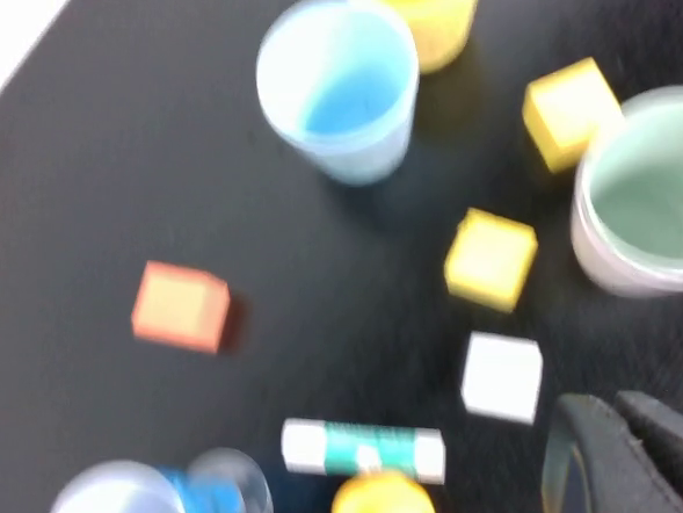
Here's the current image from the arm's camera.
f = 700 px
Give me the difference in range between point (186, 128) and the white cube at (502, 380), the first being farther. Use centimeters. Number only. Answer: 10.9
